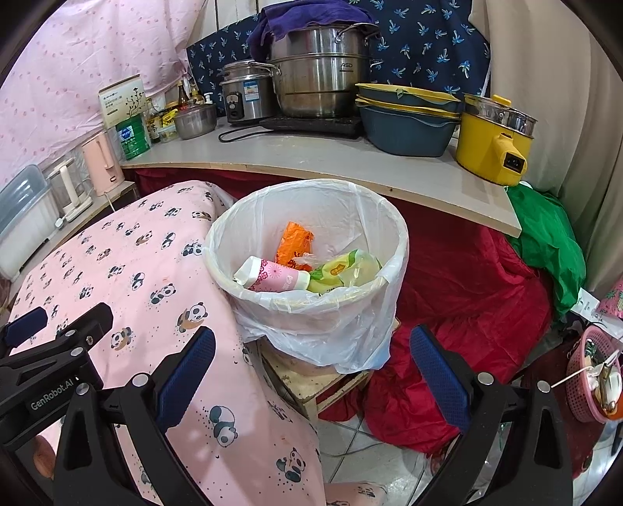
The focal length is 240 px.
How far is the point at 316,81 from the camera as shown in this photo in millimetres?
470

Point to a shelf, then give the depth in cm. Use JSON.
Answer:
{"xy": [312, 160], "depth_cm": 42.8}

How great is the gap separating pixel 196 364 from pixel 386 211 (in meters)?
0.29

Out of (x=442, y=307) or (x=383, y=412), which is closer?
(x=442, y=307)

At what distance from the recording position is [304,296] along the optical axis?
0.21 meters

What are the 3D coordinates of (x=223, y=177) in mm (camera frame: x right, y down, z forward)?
(-209, -195, 510)

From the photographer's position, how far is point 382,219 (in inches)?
12.90

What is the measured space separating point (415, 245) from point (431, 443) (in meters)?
0.64

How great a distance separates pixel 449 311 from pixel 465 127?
44.3 cm

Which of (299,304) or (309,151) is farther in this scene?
(309,151)

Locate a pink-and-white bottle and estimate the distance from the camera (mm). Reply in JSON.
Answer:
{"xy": [273, 277], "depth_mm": 317}

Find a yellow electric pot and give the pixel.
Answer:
(495,144)

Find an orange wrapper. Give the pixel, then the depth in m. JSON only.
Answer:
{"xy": [295, 243], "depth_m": 0.392}

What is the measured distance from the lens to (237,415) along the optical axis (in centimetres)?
14.9

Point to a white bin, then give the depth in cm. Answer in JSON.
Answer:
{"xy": [374, 218], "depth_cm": 34.4}

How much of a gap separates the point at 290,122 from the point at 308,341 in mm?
539

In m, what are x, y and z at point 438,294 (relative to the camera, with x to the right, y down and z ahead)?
(0.311, 0.080, 0.538)

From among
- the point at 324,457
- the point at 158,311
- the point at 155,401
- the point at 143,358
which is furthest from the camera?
the point at 324,457

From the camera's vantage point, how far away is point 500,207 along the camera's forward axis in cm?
29.5

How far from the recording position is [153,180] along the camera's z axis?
74.0 cm

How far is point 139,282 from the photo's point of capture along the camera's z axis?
262 millimetres

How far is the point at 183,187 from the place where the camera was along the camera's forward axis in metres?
0.46

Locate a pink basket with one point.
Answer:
[588,374]
